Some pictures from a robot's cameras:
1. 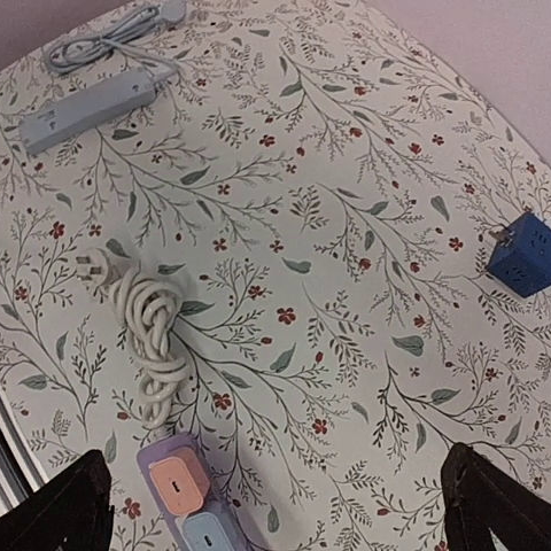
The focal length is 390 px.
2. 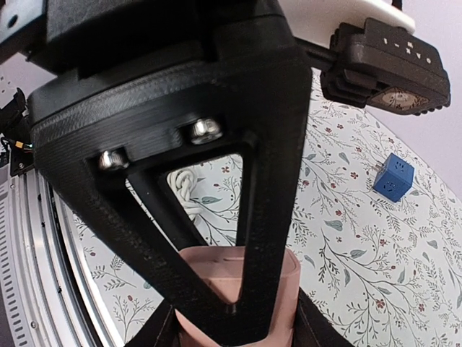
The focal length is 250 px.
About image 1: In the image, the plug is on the left.
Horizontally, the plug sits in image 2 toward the right.
